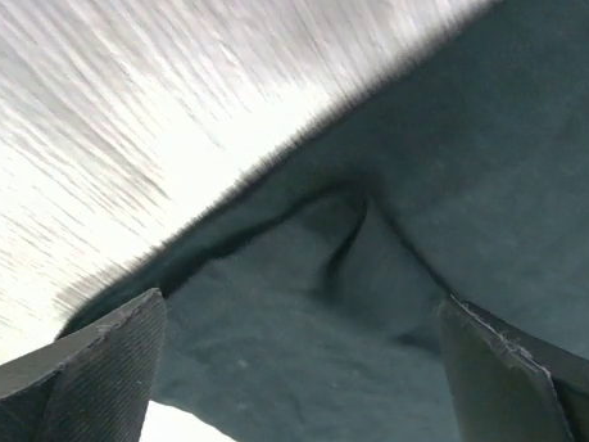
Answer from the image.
Is the gripper going to be short of the black shirt at (521, 185) even after moving 3cm in the direction it points?
Yes.
Please report the left/right offset of the black shirt at (521, 185) from the gripper. A rough figure will do.
8cm right.
